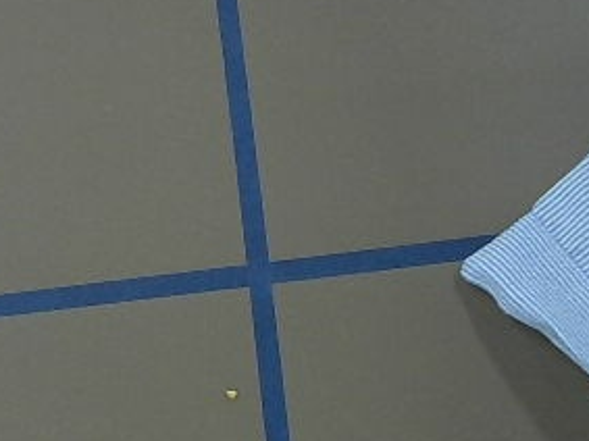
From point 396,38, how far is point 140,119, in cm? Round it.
They're about 13 centimetres apart.
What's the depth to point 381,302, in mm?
Maybe 423 millimetres.
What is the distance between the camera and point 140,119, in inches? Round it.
The depth is 18 inches.
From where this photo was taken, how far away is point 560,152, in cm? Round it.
Maybe 44 centimetres.
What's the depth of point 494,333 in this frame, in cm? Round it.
42 centimetres from the camera.
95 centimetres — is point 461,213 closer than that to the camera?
Yes.
